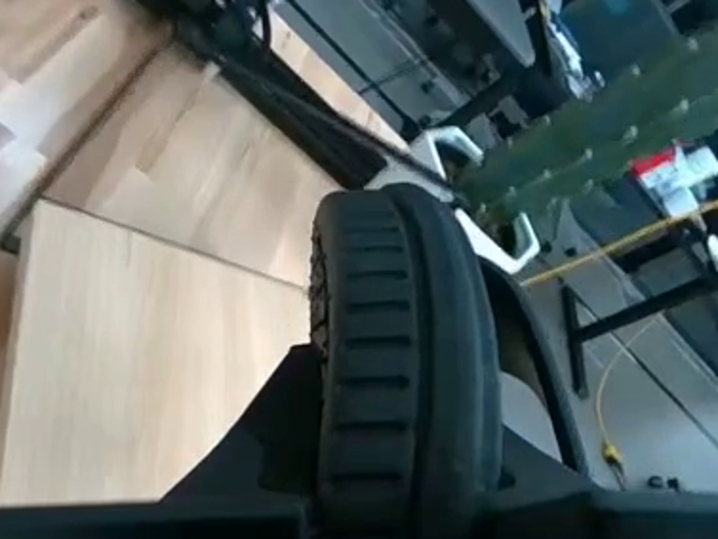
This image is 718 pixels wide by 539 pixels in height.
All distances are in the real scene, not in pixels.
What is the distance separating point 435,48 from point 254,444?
156.59 inches

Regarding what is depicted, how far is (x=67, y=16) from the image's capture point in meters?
0.454

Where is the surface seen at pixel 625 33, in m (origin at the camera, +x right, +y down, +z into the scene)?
(1.273, -1.139, 3.108)

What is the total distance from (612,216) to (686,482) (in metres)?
1.589

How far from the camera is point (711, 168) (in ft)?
8.242

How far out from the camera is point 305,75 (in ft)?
2.246

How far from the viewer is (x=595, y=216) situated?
13.029 ft

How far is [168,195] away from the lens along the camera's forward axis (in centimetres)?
44.5

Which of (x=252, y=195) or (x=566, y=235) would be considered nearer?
(x=252, y=195)

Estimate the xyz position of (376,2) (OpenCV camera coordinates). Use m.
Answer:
(0.089, -1.535, 3.583)

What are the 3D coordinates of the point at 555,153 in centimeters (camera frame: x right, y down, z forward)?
(14.1, -8.4, 46.4)

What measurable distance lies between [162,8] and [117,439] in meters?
0.401

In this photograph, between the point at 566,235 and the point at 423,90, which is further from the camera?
the point at 566,235

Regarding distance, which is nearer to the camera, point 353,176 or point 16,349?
point 16,349

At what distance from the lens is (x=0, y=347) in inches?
11.87

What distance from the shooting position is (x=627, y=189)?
97.98 inches

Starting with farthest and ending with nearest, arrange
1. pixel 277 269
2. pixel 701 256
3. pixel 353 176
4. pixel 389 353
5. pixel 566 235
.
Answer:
pixel 566 235, pixel 701 256, pixel 353 176, pixel 277 269, pixel 389 353

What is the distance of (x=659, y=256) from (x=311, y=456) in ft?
16.126

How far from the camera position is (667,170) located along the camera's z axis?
8.055ft

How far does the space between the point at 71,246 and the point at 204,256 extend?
8.8 centimetres

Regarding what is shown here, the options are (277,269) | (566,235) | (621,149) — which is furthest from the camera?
(566,235)

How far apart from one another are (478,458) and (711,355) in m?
5.630

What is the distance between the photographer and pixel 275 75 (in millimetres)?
609
